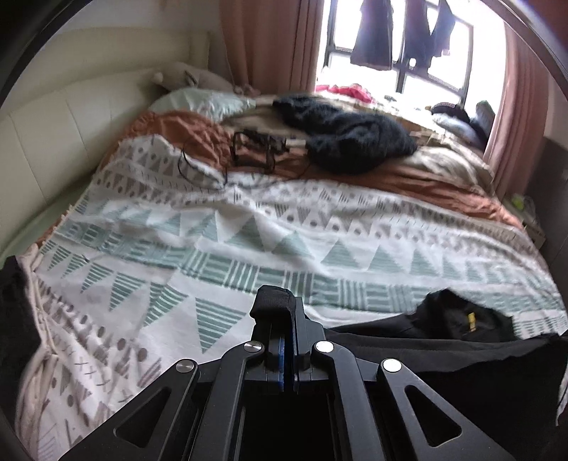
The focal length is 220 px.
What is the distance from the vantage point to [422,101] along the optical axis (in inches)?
58.12

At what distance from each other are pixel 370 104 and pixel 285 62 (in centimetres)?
58.5

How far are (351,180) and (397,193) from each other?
0.423ft

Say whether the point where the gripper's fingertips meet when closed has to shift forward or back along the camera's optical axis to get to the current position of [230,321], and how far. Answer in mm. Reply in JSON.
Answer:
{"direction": "forward", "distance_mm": 112}

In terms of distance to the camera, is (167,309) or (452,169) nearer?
(167,309)

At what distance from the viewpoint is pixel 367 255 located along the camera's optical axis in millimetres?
353

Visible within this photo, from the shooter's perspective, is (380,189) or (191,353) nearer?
(191,353)

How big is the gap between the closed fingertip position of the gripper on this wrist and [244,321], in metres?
0.136

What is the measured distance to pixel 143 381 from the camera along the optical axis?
158 millimetres

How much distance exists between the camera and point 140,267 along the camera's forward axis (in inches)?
10.99

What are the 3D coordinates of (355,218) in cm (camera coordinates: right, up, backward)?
(14.4, 5.7, -42.6)

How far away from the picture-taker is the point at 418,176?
1.872 feet

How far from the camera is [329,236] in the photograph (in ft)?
1.257

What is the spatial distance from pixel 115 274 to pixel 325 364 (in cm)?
33.8

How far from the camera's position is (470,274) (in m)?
0.330

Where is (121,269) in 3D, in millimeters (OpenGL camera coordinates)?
(-259, -36, -271)

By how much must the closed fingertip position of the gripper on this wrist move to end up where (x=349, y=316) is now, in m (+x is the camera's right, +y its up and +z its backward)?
(0.083, -0.055, -0.131)

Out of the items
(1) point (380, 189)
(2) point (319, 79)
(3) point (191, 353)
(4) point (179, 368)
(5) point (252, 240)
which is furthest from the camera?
(2) point (319, 79)

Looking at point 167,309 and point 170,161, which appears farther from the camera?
point 170,161

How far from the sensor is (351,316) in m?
0.261

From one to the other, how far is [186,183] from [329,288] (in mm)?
391

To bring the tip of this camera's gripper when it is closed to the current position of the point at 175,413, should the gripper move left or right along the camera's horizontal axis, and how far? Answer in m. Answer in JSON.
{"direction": "left", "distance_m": 0.031}

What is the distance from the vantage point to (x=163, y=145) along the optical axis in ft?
1.491

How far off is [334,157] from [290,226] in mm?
267

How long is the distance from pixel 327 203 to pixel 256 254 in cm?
20.4

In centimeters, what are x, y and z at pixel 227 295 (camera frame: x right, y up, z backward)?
(-7.5, -6.3, -27.0)

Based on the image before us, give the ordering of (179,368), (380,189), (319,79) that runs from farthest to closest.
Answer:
(319,79)
(380,189)
(179,368)
